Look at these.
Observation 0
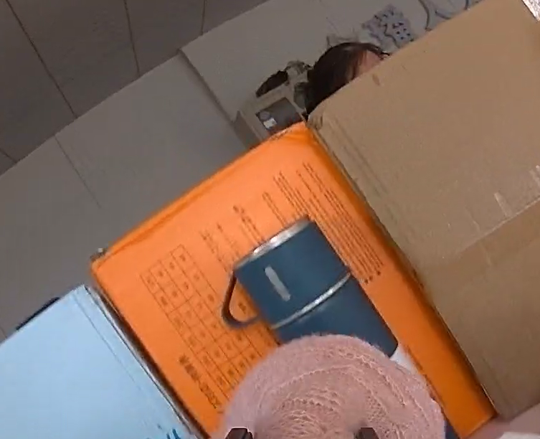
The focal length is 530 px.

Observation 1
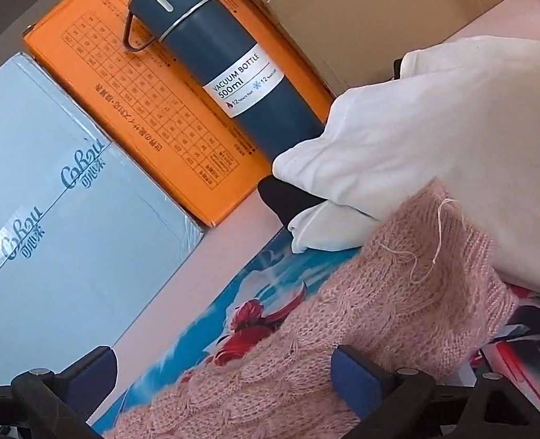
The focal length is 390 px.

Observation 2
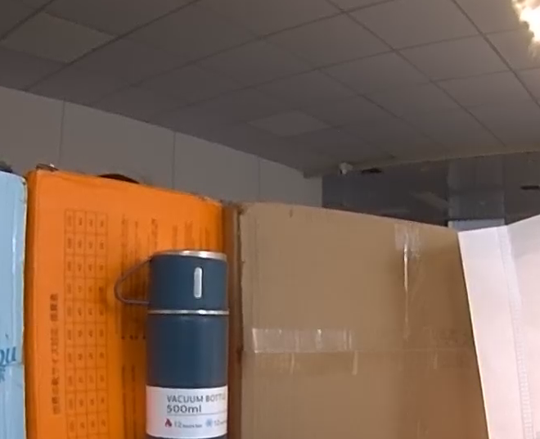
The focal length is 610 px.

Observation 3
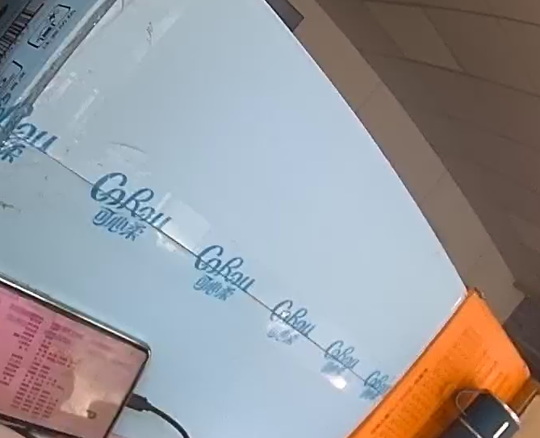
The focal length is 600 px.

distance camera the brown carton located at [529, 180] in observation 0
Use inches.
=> Approx. 13.3in.
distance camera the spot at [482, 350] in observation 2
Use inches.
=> Approx. 22.0in.
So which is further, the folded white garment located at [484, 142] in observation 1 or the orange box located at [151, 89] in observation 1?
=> The orange box.
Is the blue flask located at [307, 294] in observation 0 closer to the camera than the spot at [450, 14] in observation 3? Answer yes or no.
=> Yes.
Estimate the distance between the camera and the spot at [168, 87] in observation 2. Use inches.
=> Approx. 168.8in.
